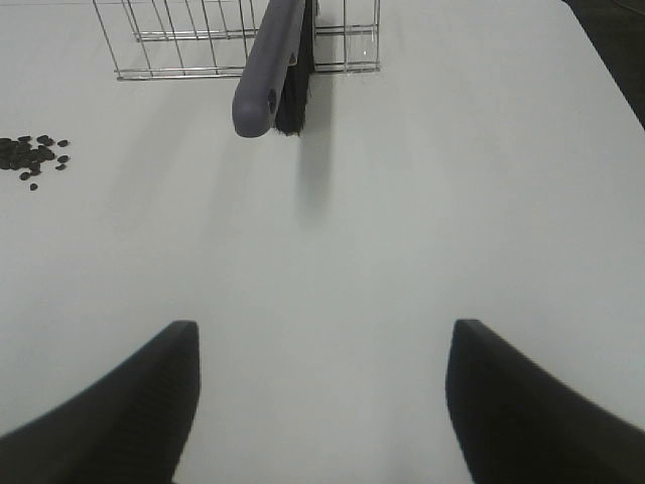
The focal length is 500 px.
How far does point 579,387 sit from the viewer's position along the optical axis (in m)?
0.334

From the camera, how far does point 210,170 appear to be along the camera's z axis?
475 mm

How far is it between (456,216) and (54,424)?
38.8 cm

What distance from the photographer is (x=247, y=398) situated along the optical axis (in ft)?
1.108

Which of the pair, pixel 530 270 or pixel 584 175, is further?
pixel 584 175

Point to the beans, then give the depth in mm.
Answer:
(30, 155), 492 mm

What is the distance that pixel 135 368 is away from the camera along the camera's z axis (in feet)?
0.301

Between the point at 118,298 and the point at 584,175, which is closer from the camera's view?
the point at 118,298

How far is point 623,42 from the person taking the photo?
1.839m

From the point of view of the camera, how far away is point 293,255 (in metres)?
0.409

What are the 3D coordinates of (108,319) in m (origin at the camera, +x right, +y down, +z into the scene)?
(-0.160, 0.071, 0.379)

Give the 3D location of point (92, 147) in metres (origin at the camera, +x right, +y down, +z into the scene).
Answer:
(-0.227, -0.076, 0.500)

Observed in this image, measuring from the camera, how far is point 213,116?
525 millimetres

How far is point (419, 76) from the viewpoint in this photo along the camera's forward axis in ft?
1.817

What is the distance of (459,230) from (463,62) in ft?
0.792

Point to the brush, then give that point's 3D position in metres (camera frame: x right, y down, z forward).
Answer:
[273, 71], at (-0.035, -0.109, 0.360)

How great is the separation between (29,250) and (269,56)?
256 mm

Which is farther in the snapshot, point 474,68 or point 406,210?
point 474,68

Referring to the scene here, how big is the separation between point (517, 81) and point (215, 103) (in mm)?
323

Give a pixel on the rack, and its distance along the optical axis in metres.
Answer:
(203, 41), 0.613 metres
